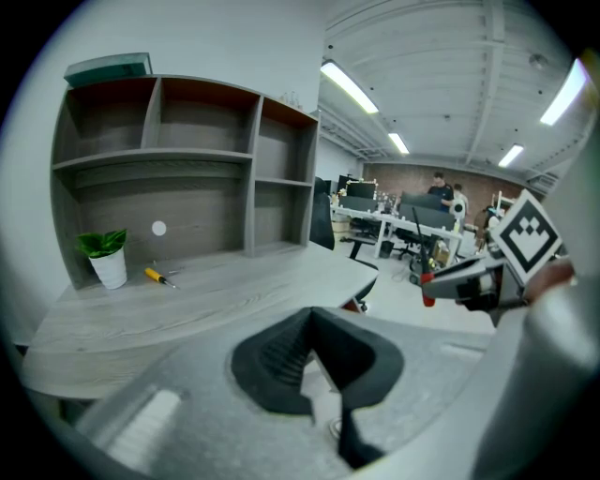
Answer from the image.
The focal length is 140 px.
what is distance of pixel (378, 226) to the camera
3394mm
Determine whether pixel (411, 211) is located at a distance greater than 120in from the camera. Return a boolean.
False
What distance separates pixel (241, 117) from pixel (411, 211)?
2374mm
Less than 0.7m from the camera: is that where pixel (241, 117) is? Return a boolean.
True
